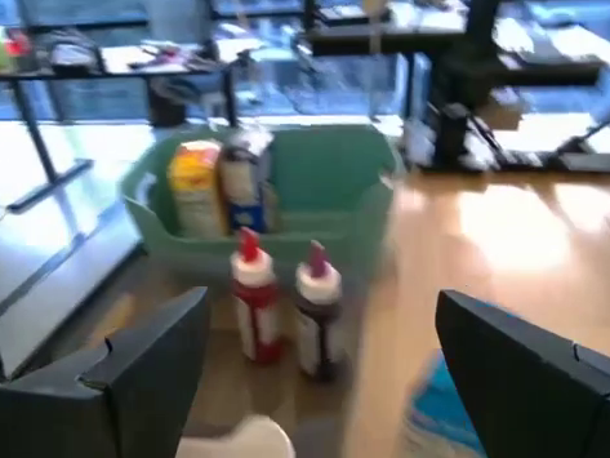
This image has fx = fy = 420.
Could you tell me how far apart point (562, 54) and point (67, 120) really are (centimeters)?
404.4 centimeters
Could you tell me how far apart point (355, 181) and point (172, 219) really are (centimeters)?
22.8 centimeters
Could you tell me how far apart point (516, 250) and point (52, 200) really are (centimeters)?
279.9 centimeters
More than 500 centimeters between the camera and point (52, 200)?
no
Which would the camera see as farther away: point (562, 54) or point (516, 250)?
point (562, 54)
